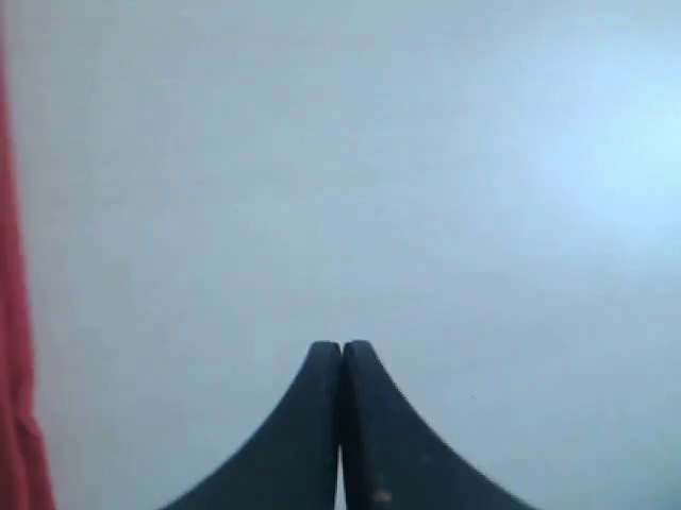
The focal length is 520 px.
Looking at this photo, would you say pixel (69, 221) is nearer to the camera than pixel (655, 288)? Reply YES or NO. YES.
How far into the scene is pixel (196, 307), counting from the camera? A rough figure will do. Somewhere near 23 cm.
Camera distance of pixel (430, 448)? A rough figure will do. I'd estimate 8 cm.
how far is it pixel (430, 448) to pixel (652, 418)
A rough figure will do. Somewhere around 33 cm.
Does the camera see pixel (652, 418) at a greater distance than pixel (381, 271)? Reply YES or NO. YES.
